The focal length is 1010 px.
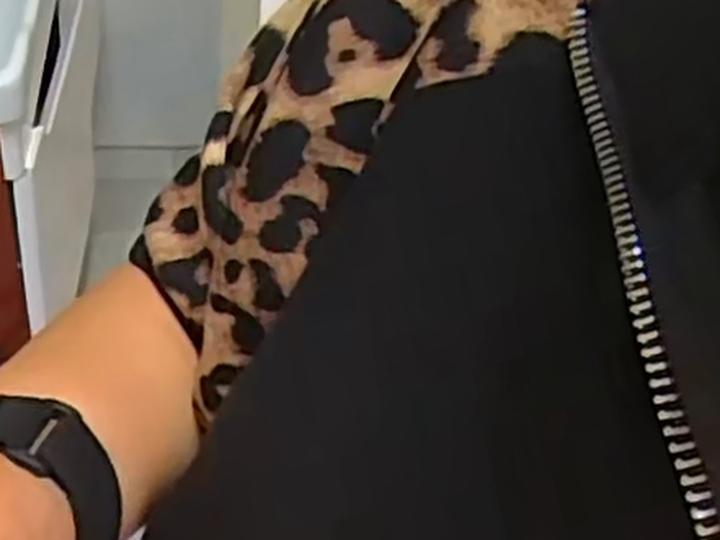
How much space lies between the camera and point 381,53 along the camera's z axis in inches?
10.00

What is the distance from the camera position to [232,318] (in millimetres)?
298

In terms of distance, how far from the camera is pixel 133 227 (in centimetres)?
203.6

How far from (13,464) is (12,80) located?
0.676m

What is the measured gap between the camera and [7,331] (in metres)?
1.225

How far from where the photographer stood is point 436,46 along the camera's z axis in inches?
8.65

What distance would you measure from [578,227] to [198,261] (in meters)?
0.142

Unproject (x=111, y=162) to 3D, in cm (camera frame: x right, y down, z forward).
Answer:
(-55.3, -23.9, 220.4)

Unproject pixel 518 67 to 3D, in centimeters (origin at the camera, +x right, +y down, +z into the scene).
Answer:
(3.3, -4.3, 21.8)

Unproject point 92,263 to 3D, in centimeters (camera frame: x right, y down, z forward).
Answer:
(-52.8, -1.2, 195.5)

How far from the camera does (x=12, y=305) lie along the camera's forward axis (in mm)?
1183

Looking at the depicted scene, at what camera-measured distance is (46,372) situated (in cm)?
31.3

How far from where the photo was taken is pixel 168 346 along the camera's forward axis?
0.341m

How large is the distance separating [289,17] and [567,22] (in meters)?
0.136

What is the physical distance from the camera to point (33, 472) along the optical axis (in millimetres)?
279

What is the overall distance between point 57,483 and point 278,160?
0.363ft

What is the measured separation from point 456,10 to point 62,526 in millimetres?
173
